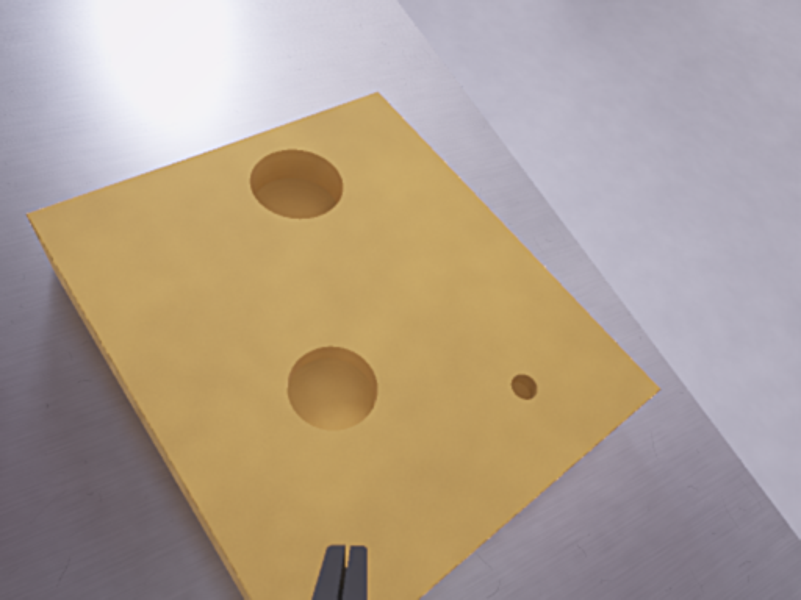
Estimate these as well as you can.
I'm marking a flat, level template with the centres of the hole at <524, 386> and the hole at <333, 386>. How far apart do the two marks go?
around 78 mm
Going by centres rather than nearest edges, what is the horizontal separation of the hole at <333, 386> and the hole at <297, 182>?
around 103 mm
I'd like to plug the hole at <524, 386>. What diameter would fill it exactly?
around 11 mm
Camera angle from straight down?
around 34°
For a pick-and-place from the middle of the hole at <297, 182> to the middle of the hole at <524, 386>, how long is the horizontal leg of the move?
around 137 mm
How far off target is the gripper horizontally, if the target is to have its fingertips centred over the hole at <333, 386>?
around 76 mm
